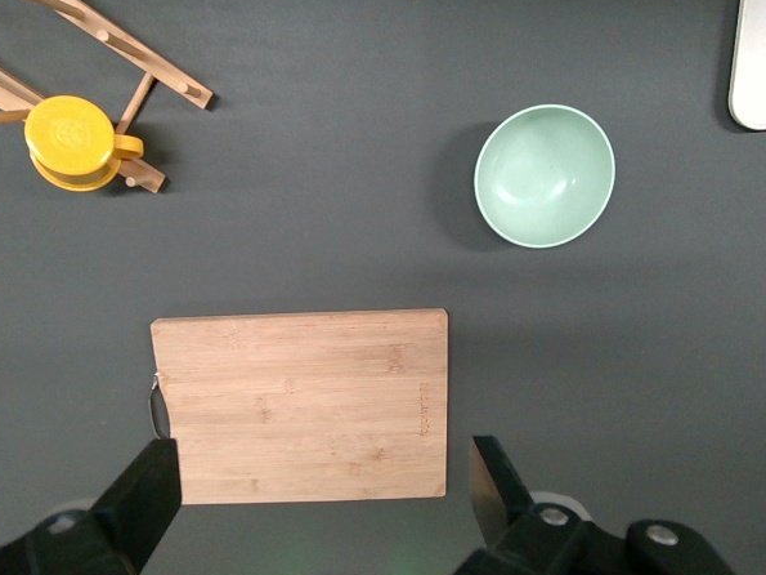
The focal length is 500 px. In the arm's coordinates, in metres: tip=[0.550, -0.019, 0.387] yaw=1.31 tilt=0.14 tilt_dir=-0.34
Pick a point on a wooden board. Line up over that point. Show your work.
Wooden board: pixel (300, 406)
Spot straight below the gripper: (352, 256)
Gap right in the picture ≈ -0.064 m
Gap up in the picture ≈ -0.175 m
Picture right, in the arm's axes = (cos(yaw), sin(yaw)) = (cos(1.31), sin(1.31)) = (0.258, 0.966)
Picture up, in the arm's axes = (-sin(yaw), cos(yaw)) = (-0.966, 0.258)
Move = gap right · picture right + gap up · picture up = -0.064 · (0.258, 0.966) + (-0.175) · (-0.966, 0.258) = (0.153, -0.107) m
Goal = tip + move = (0.550, -0.019) + (0.153, -0.107) = (0.703, -0.126) m
Distance to move = √(0.153² + (-0.107)²) = 0.187 m
Already lined up (within 0.02 m)? 0.187 ≥ 0.02, so no
